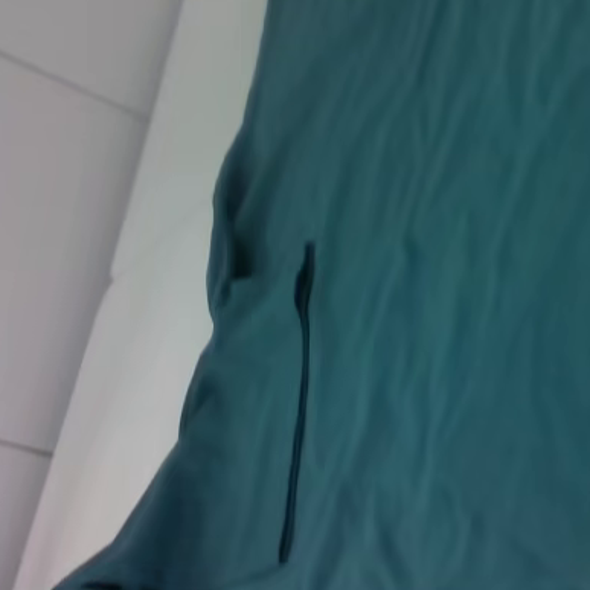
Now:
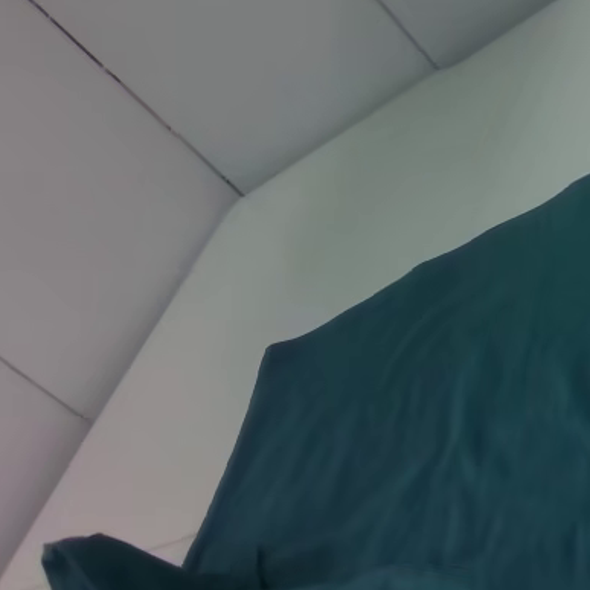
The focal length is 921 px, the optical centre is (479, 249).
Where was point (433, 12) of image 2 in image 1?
out of view
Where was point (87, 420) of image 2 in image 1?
[144, 117]
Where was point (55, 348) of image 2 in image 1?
[92, 57]
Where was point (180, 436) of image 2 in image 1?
[225, 91]
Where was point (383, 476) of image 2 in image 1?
[401, 29]
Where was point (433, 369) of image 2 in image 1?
out of view
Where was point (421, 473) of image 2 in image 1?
[433, 8]
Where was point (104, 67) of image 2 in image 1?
out of view
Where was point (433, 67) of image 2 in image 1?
out of view
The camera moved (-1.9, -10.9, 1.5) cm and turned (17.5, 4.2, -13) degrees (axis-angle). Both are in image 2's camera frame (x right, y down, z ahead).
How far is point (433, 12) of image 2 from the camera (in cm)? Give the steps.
Same point in image 1: out of view, so can't triangulate
Depth by eye ≈ 100.2 cm
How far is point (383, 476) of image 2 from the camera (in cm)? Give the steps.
Same point in image 1: (401, 29)
Lens distortion: small
Corrected for the turn = (401, 29) rotated by (-17.5, -4.2, 13) degrees = (355, 292)
Shift in y = 292 - 476 = -184 px
Pixels from centre = 292 - 249 = 43 px
Depth = (focal length · move down - pixels from centre · move ahead) / shift = (921 · (-10.9) - 43 · 1.5) / (-184) = (-10038.9 - 64.5) / (-184) = -10103.4 / (-184) = 54.9 cm
